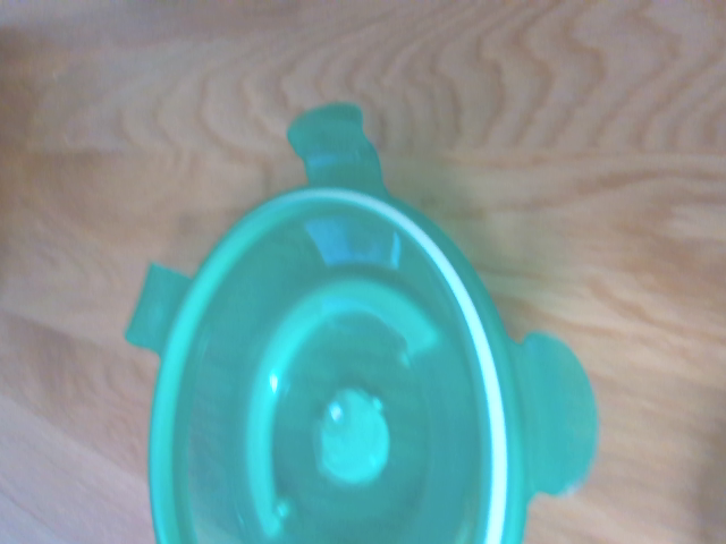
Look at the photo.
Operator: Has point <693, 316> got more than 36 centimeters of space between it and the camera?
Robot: No
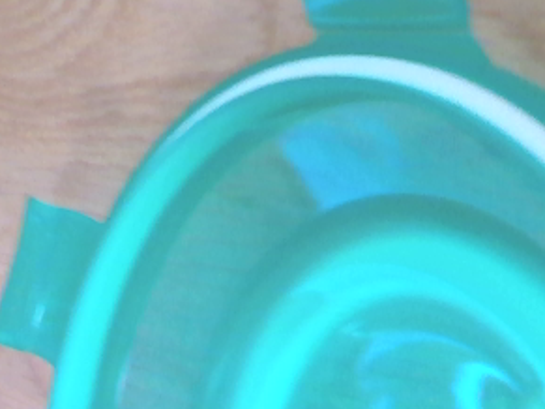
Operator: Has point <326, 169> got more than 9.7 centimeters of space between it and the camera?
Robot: Yes
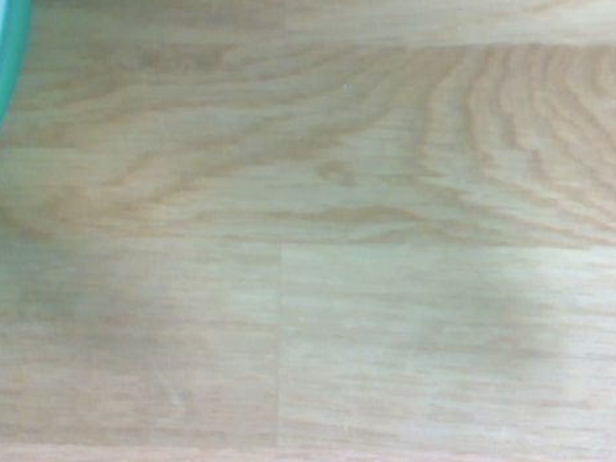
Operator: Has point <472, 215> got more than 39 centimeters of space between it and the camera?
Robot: No
